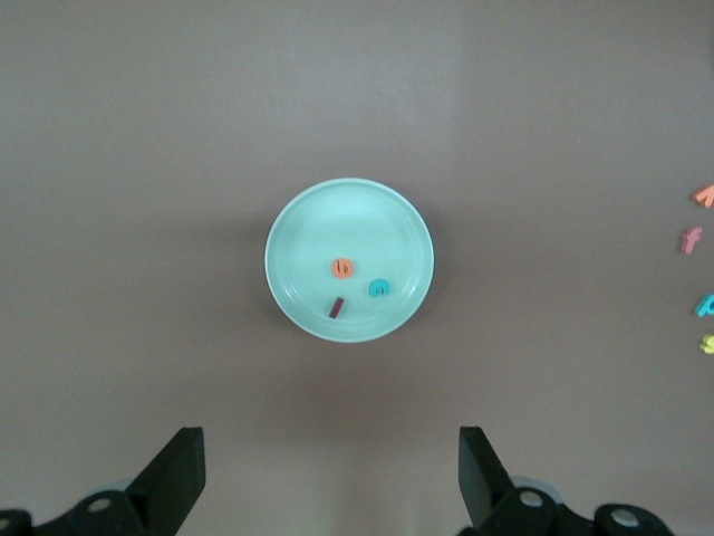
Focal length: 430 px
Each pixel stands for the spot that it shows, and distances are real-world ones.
### How far apart, point to point, are the point at x=206, y=84 and the point at x=298, y=178?
It's about 0.140 m.

### the depth at the point at x=596, y=172?
Depth: 0.516 m.

### How far apart, point to point, are the point at x=306, y=389 and the point at x=48, y=496?
Roughly 0.401 m in a straight line.

### Range to the point at x=48, y=496?
It's about 0.604 m away.

### how far away is the point at x=306, y=389 from the camera in this shot
Roughly 0.576 m from the viewpoint.

